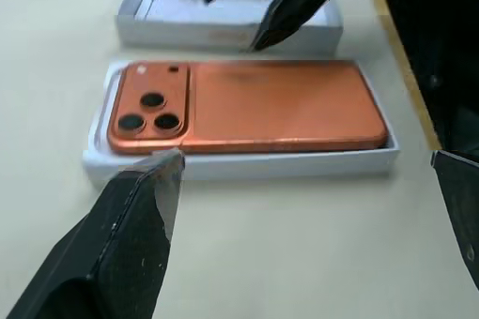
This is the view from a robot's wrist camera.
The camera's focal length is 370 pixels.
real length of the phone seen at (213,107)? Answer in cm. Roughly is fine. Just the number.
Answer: 15
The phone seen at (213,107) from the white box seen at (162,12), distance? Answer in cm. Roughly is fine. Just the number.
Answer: 14
